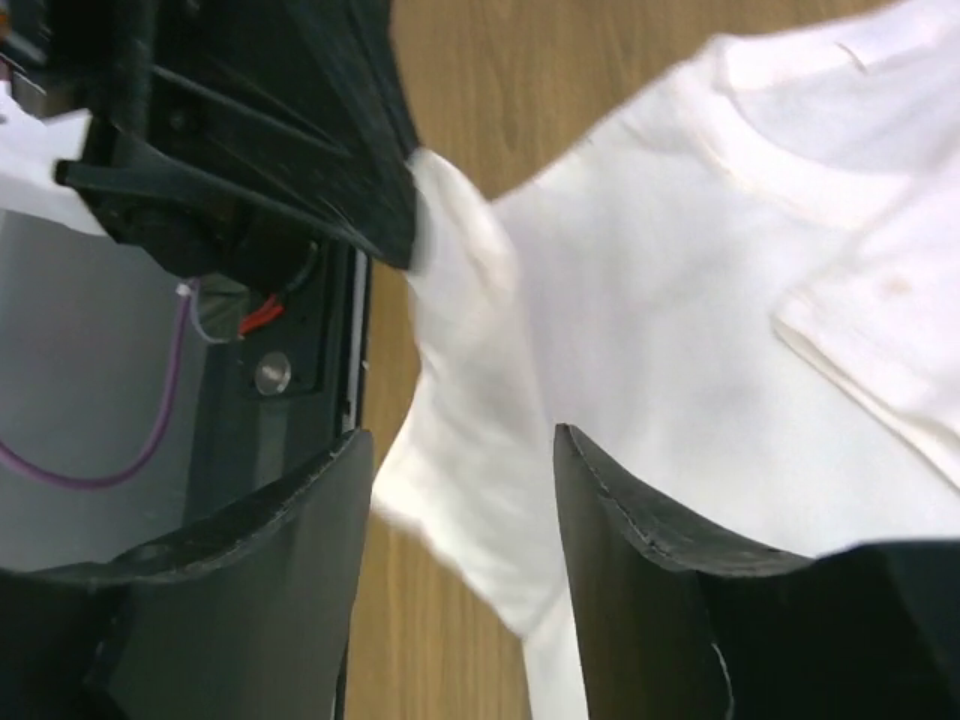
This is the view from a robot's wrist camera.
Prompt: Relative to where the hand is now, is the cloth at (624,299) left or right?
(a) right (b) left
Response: a

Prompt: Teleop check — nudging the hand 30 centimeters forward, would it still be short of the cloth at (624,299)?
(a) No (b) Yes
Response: a

